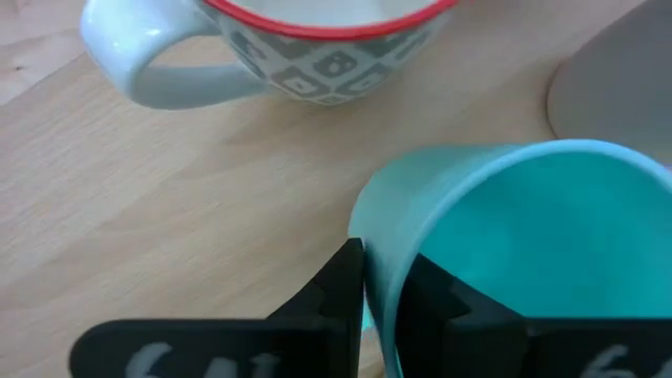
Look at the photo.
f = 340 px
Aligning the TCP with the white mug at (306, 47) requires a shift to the left.
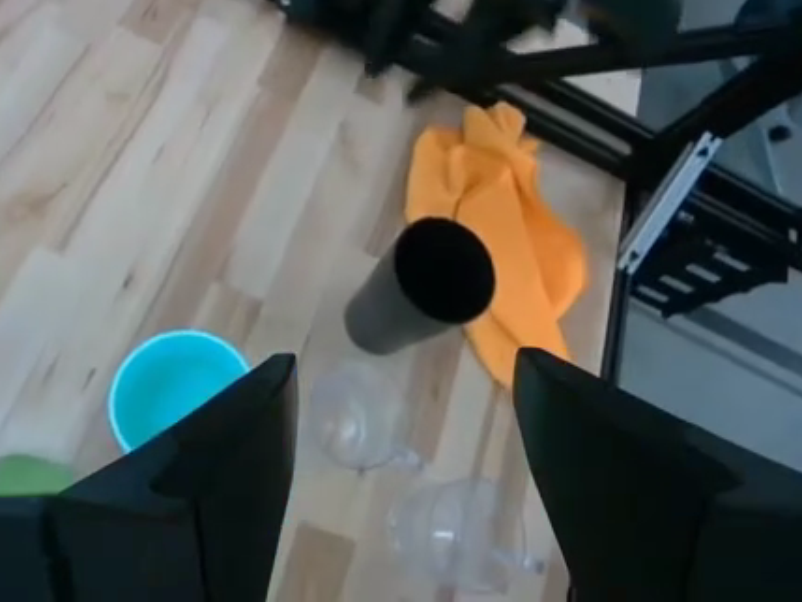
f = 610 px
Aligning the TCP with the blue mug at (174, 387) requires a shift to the left.
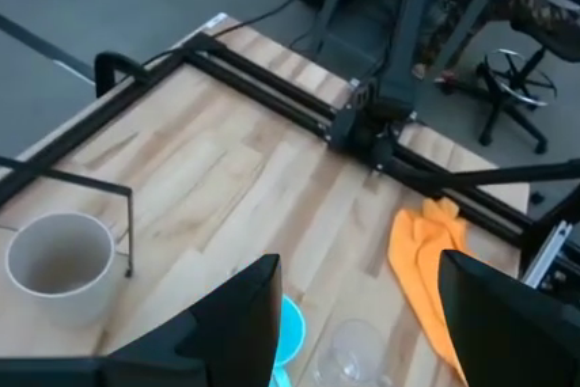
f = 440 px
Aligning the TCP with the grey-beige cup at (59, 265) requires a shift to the left.
